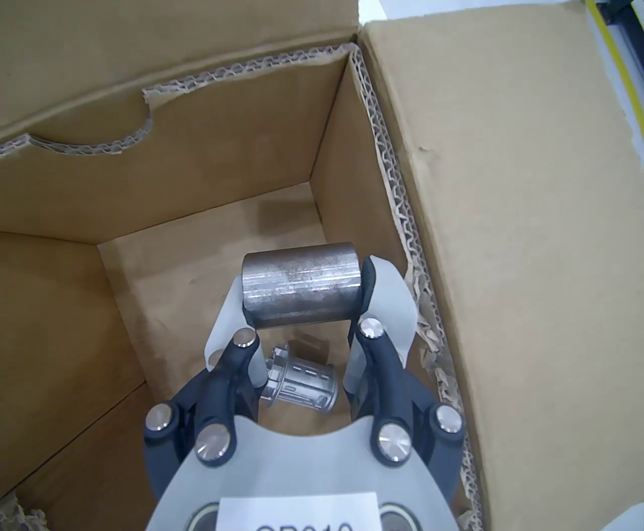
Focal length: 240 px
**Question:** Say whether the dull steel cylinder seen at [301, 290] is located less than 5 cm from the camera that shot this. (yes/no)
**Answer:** No.

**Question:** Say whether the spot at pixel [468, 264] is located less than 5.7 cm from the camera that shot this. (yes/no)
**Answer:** No.

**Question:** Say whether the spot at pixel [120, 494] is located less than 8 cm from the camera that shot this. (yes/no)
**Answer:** No.

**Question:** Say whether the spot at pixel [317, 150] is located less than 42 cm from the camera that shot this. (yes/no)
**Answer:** Yes.

